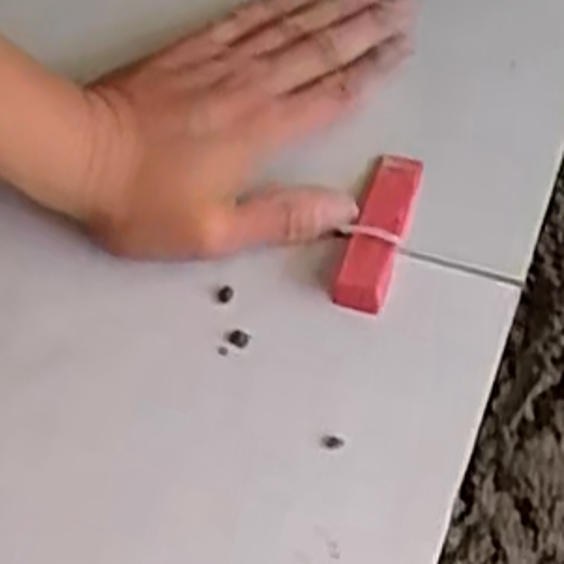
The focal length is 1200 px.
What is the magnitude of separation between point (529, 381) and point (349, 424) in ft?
0.25

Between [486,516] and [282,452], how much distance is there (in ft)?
0.28

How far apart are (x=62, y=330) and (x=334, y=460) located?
0.417 feet

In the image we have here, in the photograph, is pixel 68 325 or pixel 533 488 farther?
pixel 68 325

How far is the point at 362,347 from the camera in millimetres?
496

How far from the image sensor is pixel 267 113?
51.5 centimetres

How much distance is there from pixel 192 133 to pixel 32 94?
6.3cm

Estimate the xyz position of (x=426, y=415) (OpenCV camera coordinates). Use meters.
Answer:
(0.058, 0.053, 0.478)

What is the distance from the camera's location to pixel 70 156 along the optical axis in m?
0.47

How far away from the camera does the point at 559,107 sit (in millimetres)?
542

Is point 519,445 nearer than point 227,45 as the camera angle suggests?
Yes

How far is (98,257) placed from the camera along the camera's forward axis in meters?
0.52

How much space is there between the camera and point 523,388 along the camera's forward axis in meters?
0.48

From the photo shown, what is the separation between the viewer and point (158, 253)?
512mm

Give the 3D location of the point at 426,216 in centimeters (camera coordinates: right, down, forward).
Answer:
(7.4, -3.3, 60.8)

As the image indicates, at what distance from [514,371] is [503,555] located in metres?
0.07

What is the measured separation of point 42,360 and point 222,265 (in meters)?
0.08

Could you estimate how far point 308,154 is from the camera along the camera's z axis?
20.02 inches

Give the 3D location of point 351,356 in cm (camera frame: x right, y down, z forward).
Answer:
(2.9, 3.1, 49.4)

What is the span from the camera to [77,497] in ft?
1.61
